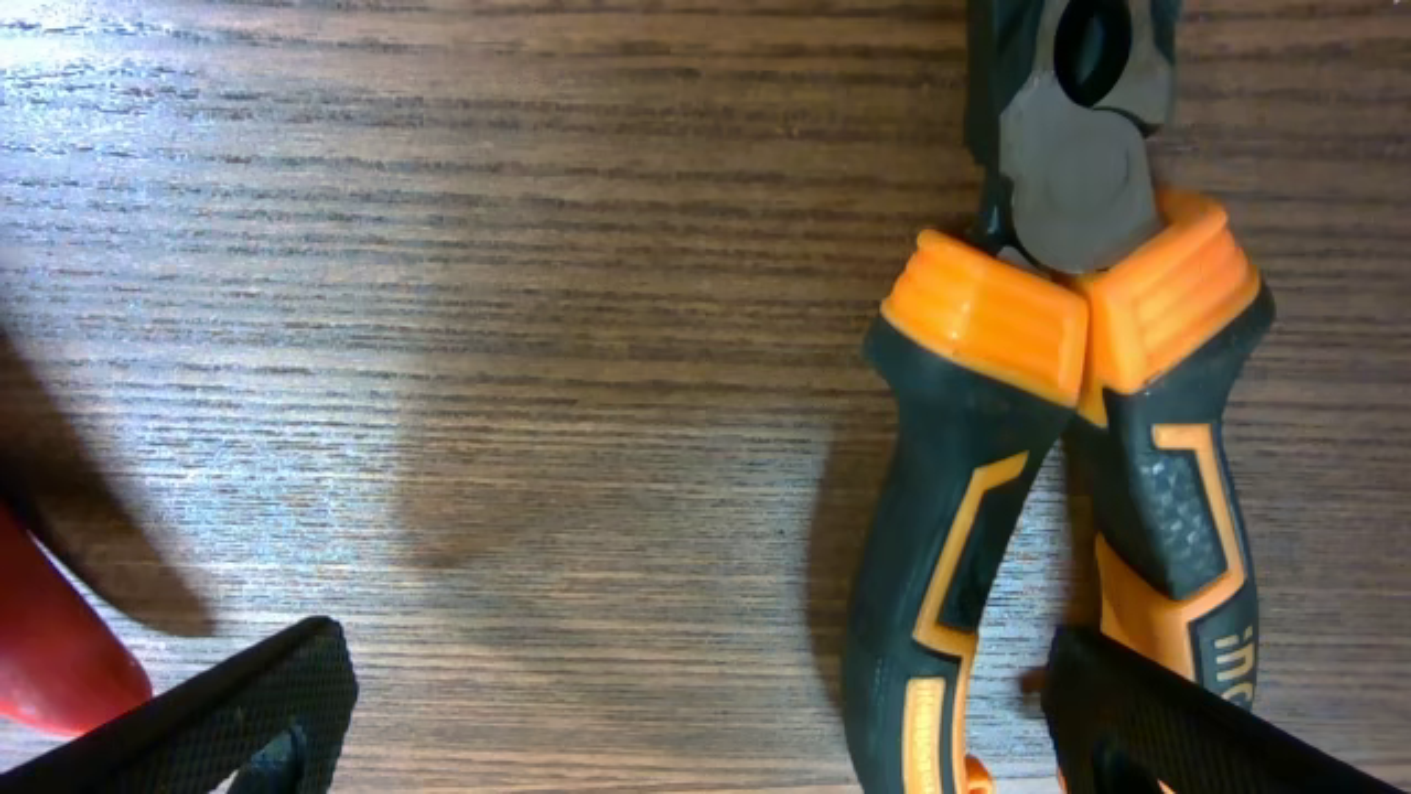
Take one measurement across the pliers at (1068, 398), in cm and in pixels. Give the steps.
Actual size ~ 3.5 cm
Edges: (894, 390), (1222, 406)
Apparent size = sqrt((1222 - 894)**2 + (406 - 390)**2) = 328 px
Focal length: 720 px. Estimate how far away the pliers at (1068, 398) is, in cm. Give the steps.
Distance = focal length * actual size / apparent size = 720 * 3.5 / 328 = 7.7 cm
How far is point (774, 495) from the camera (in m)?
0.10
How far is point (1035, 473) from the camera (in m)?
0.08
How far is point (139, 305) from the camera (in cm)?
8.8
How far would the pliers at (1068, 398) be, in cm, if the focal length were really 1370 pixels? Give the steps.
Distance = focal length * actual size / apparent size = 1370 * 3.5 / 328 = 14.6 cm
